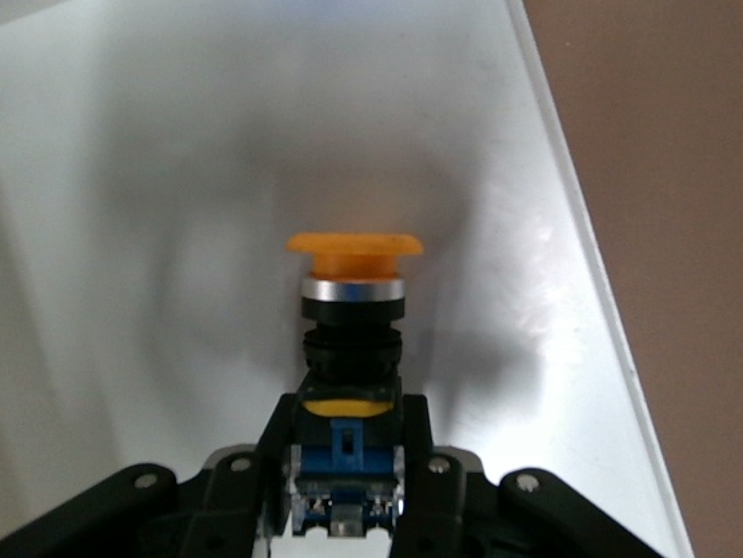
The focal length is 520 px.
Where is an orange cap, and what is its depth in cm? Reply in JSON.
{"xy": [343, 256], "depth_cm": 14.0}
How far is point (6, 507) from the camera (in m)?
0.184
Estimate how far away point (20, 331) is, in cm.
18.1
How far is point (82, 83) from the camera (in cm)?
17.5
